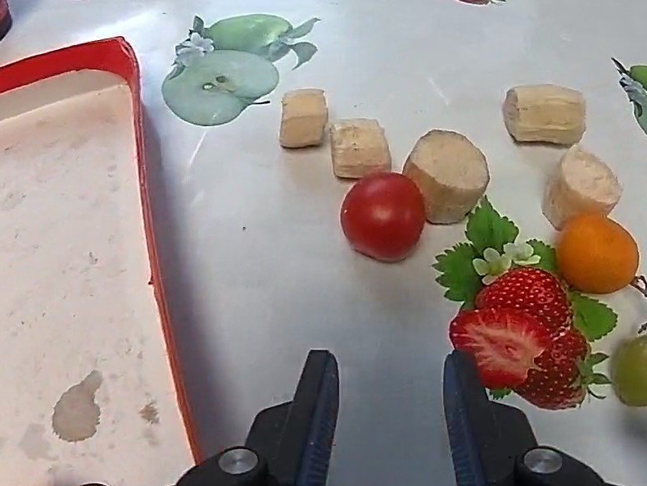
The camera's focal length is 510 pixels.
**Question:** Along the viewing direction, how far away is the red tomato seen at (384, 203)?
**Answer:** 7.3 inches

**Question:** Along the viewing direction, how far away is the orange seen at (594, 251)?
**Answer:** 7.3 inches

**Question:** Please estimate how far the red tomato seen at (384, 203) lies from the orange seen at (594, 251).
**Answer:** 3.3 inches

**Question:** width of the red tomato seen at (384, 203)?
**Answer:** 1.2 inches

